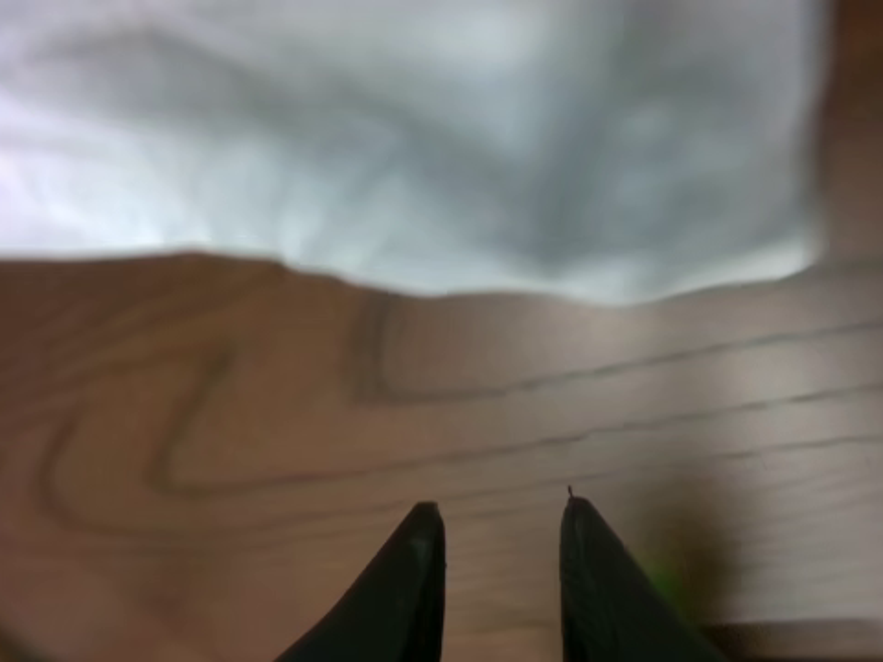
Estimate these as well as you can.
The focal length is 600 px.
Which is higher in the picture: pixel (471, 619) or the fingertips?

the fingertips

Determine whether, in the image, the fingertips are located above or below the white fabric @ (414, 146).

below

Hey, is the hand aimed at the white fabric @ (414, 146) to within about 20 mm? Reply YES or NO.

NO

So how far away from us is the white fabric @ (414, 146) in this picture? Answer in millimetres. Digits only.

147

